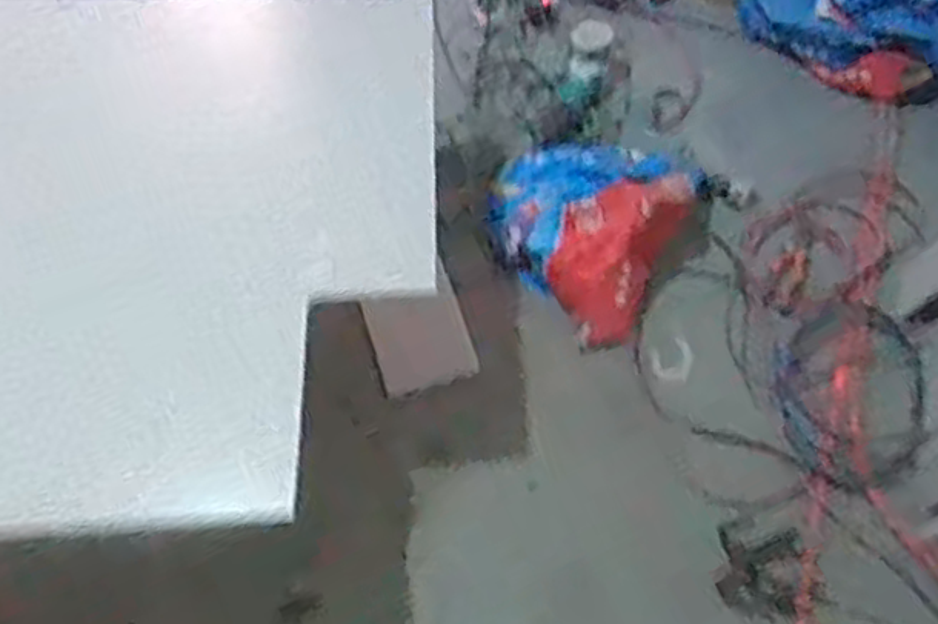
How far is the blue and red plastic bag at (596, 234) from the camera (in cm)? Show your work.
Opposite edges: (491, 203), (701, 203)
Physical span ≈ 30.0 cm
Apparent span = 701 − 491 = 210 px
Focal length ≈ 1010 px
Distance = focal length × physical span ÷ apparent span = 1010 × 30.0 ÷ 210 = 144.3 cm
